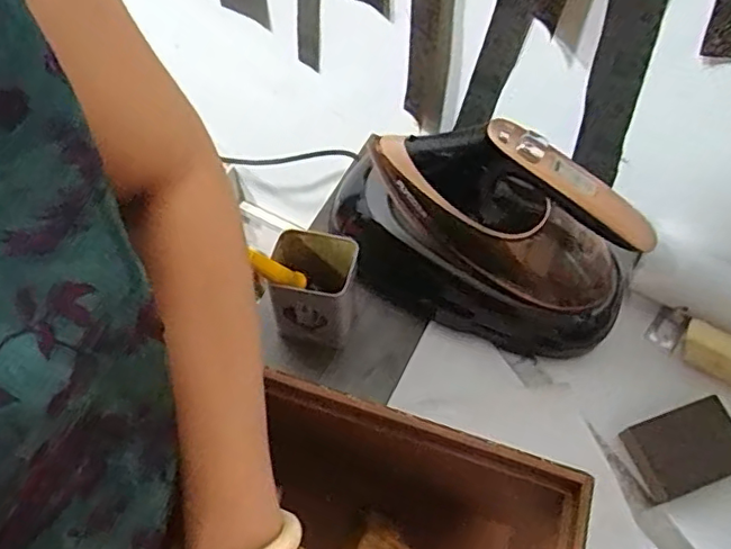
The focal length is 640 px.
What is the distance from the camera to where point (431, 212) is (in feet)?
1.933

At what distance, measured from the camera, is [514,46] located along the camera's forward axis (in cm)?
59.7

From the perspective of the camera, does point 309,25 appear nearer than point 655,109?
No

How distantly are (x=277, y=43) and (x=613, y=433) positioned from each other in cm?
54.4

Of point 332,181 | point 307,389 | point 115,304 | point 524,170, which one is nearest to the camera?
point 115,304

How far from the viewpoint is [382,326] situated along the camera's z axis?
662 millimetres

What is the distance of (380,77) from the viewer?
0.693 metres

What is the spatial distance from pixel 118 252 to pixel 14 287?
0.152 feet

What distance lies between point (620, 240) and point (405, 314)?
0.220m

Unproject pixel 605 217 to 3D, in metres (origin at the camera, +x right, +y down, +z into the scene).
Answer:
(0.201, -0.047, 0.537)

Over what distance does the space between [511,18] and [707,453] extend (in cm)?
43.9

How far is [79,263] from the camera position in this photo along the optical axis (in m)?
0.230

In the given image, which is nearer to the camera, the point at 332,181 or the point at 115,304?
the point at 115,304

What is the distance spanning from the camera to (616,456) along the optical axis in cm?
60.6

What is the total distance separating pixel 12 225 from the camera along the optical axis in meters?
0.208

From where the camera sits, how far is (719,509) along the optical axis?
57.8 centimetres

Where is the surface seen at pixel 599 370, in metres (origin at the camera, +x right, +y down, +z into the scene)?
(0.235, 0.096, 0.643)

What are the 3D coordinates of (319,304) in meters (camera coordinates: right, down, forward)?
(-0.040, 0.026, 0.568)

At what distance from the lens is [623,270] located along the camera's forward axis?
670 mm

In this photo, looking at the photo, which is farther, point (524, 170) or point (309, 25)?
point (309, 25)

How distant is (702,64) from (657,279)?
225 millimetres

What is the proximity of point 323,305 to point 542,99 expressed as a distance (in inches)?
11.51

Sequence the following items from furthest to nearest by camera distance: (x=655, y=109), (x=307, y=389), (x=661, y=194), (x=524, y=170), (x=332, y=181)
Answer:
(x=332, y=181) > (x=661, y=194) > (x=655, y=109) > (x=524, y=170) > (x=307, y=389)
